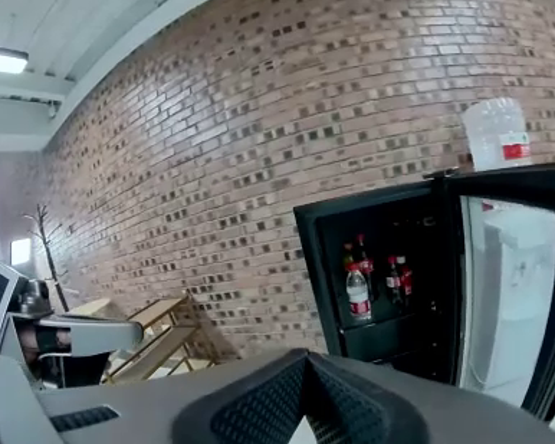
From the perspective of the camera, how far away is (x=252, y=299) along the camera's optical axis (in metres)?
1.233

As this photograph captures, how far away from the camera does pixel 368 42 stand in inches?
32.94

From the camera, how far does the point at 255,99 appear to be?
3.457 ft

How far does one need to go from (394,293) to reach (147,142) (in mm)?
1598

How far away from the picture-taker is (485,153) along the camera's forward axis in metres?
0.615

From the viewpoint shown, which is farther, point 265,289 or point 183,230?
point 183,230

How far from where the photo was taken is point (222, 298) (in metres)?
1.300

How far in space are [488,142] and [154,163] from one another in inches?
68.59

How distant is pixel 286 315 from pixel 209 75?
56.54 inches

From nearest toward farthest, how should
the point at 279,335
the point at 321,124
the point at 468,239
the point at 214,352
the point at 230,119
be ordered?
1. the point at 468,239
2. the point at 321,124
3. the point at 230,119
4. the point at 279,335
5. the point at 214,352

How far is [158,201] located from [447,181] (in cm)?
148.1

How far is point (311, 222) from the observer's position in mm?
472

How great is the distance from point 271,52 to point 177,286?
1.513 metres

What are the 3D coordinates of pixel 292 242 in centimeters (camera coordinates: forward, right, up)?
(110.2, 7.5, -10.2)

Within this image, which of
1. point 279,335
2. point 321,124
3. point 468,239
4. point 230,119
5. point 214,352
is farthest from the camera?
point 214,352

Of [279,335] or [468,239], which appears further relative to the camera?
[279,335]

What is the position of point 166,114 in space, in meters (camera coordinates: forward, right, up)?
(1.238, -0.698, 0.665)

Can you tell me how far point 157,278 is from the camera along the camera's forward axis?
145.9 cm

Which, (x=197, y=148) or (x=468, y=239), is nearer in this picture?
(x=468, y=239)

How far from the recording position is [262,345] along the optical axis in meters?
1.271

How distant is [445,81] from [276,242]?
1.164 m

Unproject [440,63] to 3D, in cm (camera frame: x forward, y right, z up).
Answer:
(74.2, 74.2, 78.3)

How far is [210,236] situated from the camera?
1.252 meters
